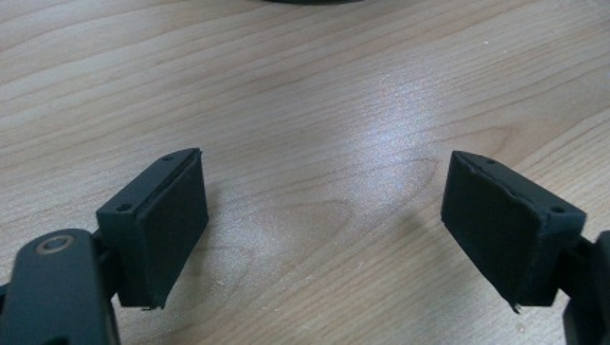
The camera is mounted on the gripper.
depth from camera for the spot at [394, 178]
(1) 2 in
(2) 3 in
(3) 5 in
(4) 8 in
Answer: (3) 5 in
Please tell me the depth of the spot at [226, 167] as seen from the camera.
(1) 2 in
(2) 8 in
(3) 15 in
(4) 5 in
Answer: (4) 5 in
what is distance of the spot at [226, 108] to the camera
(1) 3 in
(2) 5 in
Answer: (2) 5 in
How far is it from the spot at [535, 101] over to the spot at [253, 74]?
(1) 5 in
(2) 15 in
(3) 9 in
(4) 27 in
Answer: (1) 5 in
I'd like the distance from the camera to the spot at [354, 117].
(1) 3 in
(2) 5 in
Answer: (2) 5 in
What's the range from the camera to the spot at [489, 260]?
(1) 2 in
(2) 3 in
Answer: (2) 3 in
